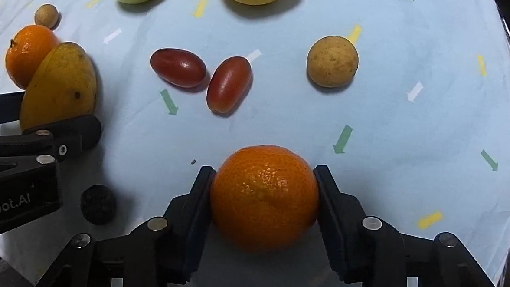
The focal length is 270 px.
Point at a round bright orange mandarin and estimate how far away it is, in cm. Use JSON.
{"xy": [263, 194], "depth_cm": 9.2}
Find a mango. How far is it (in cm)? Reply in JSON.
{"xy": [60, 90], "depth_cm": 11.4}
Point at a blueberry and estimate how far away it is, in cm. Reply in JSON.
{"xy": [99, 206], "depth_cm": 11.1}
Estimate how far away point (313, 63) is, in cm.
13.0
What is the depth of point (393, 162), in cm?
12.4
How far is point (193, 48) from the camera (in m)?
0.151
